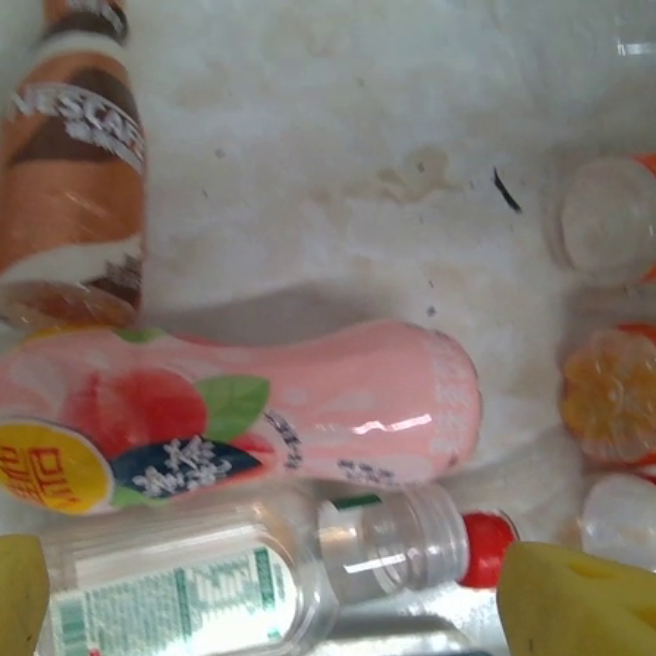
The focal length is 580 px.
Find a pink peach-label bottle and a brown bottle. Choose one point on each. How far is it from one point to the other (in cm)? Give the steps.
Pink peach-label bottle: pixel (91, 418), depth ≈ 17.9 cm
Brown bottle: pixel (65, 228), depth ≈ 19.0 cm
Difference across the image ≈ 6.3 cm
Depth difference = 19.0 − 17.9 = 1.1 cm
Straight-line distance = √(difference across the image² + depth difference²) = √(6.3² + 1.1²) = 6.4 cm
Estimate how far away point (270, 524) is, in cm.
20.0
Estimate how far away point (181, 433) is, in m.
0.183
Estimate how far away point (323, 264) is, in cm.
27.1
